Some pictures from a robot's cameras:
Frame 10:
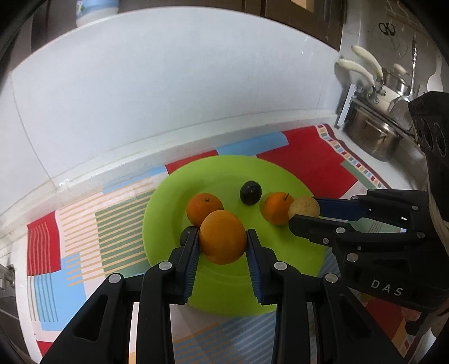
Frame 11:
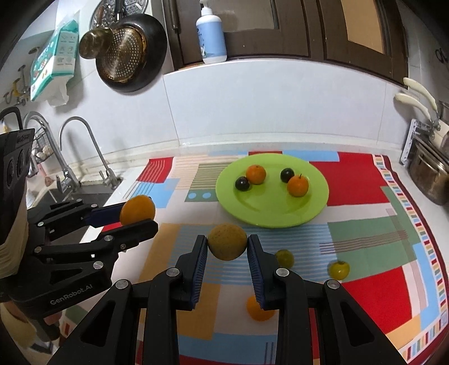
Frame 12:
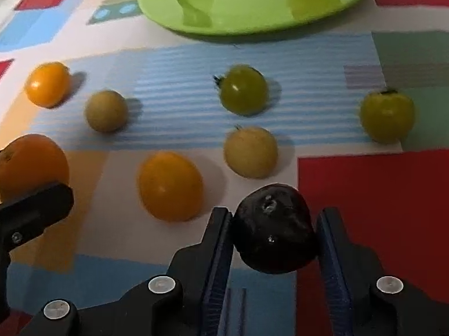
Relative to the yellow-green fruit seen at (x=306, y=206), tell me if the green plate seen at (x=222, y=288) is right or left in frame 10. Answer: Left.
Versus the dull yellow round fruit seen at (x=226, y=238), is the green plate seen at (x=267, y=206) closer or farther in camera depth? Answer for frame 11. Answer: Farther.
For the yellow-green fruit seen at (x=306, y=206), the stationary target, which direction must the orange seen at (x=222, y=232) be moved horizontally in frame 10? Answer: Right.
